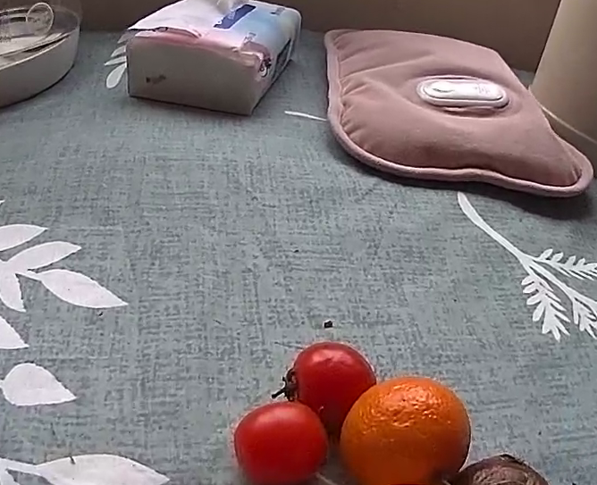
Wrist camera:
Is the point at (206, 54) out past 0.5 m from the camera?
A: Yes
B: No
B: No
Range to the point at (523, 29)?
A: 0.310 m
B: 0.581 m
B: 0.581 m
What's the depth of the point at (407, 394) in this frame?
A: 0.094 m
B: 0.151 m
B: 0.151 m
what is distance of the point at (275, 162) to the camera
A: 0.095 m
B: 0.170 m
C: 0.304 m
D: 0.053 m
C: 0.304 m
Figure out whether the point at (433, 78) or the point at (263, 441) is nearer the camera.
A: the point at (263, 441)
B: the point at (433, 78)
A: the point at (263, 441)
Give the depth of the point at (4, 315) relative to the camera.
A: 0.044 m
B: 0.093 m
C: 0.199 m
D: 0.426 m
C: 0.199 m
